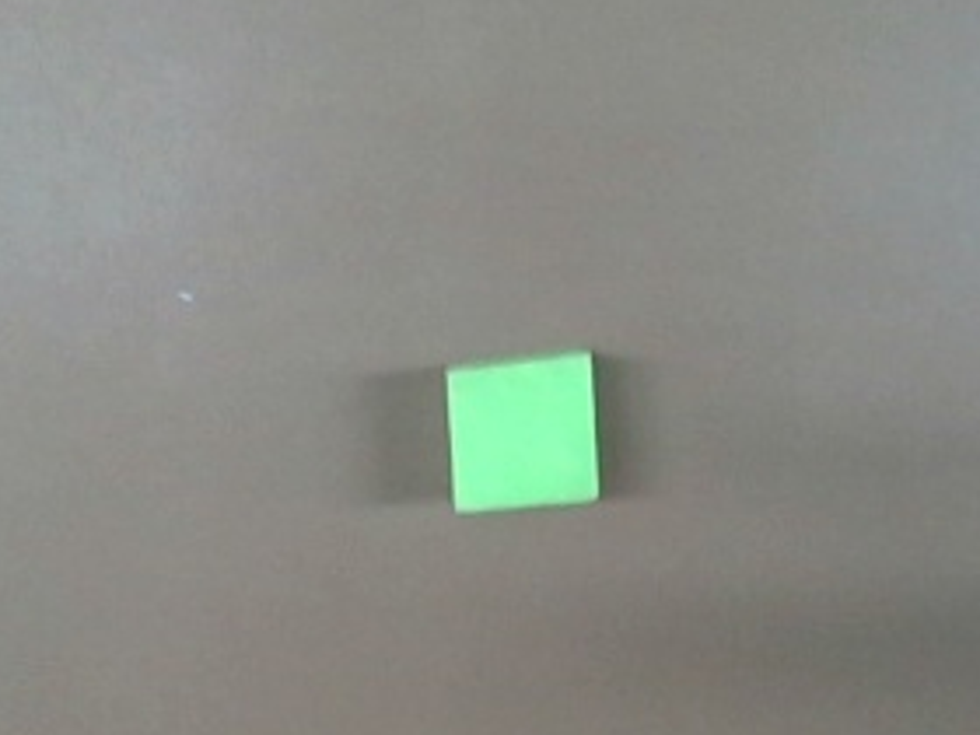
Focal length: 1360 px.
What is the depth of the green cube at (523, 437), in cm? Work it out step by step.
Actual size ≈ 5.9 cm
Edge pixels: (519, 360), (527, 504)
Size in the image = √((527 − 519)² + (504 − 360)²) = 144 px
Distance from the camera = focal length × actual size ÷ size in the image = 1360 × 5.9 ÷ 144 = 55.7 cm
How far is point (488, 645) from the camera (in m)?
0.63
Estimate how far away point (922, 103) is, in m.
0.60
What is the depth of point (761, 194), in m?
0.61
